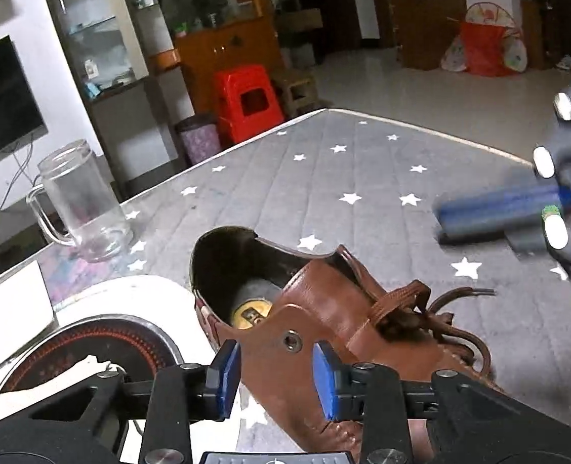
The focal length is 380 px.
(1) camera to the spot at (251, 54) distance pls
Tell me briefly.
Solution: The camera is 2.32 meters from the spot at (251, 54).
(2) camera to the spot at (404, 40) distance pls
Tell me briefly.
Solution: The camera is 3.31 meters from the spot at (404, 40).
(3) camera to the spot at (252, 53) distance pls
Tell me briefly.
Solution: The camera is 2.33 meters from the spot at (252, 53).
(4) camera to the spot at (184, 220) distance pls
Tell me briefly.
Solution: The camera is 0.47 meters from the spot at (184, 220).
